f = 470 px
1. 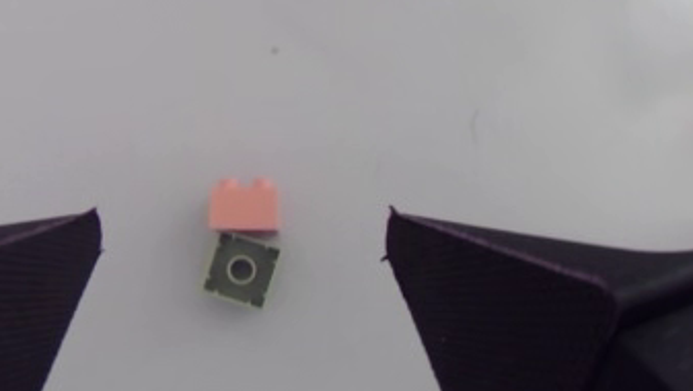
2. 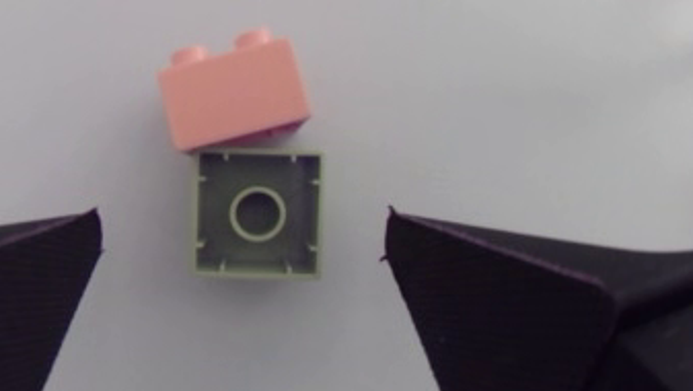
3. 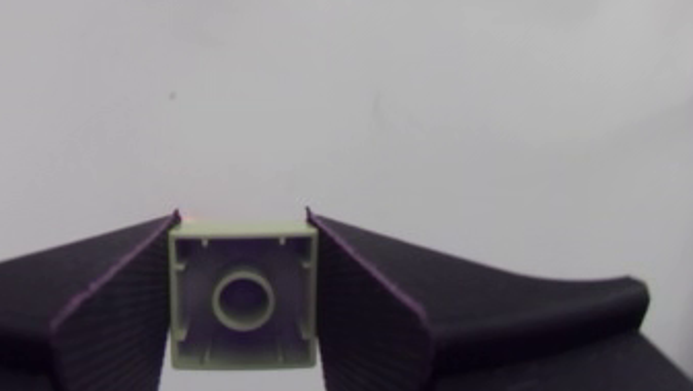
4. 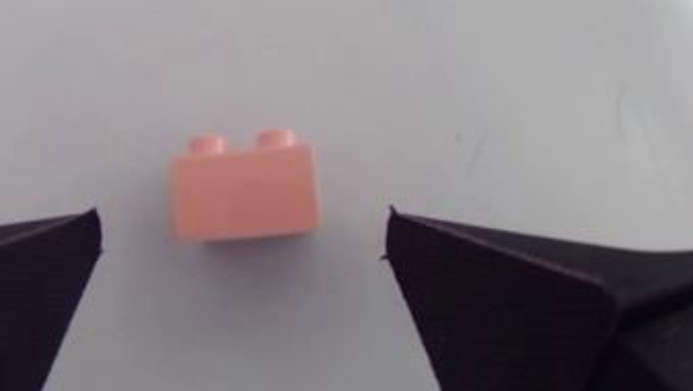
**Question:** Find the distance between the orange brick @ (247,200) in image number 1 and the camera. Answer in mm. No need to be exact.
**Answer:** 206 mm

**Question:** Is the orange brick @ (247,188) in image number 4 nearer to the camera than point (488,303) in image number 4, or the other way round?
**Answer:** Point (488,303) in image number 4

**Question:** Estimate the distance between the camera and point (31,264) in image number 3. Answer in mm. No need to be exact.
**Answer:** 57 mm

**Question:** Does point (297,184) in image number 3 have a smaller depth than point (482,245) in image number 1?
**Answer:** No

